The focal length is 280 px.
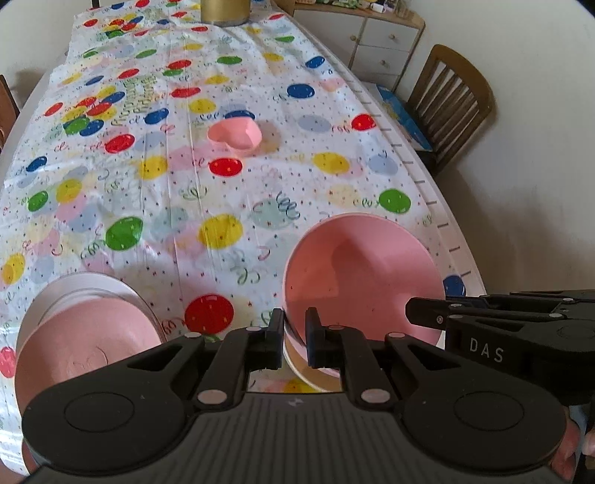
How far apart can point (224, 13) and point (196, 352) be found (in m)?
0.802

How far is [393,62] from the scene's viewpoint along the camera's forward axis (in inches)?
38.32

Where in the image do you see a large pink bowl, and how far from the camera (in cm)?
(360, 276), 17.7 cm

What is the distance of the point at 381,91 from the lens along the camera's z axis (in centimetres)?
100.7

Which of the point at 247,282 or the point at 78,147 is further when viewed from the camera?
the point at 78,147

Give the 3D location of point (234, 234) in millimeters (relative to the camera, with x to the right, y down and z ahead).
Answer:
(-66, -15, 303)

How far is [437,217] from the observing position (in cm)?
36.1

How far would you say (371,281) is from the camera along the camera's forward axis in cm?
18.0

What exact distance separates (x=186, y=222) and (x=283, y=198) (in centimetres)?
11.9

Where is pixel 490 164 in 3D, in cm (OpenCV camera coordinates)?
(73.3, -31.4, 81.7)

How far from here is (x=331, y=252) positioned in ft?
0.562

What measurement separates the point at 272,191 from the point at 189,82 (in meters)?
0.298

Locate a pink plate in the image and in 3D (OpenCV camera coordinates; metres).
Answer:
[82, 346], at (-0.211, 0.098, 0.204)

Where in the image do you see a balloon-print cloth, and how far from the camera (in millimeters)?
(223, 193), 325 millimeters

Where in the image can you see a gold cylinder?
(224, 12)

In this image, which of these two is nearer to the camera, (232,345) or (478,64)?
(232,345)

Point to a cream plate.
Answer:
(298, 369)

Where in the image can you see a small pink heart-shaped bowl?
[235,133]

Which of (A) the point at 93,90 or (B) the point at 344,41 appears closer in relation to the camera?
(A) the point at 93,90

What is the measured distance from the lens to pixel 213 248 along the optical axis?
0.292 metres

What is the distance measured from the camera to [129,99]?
383 mm

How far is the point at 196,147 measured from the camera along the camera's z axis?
13.78 inches

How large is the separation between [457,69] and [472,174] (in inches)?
16.80
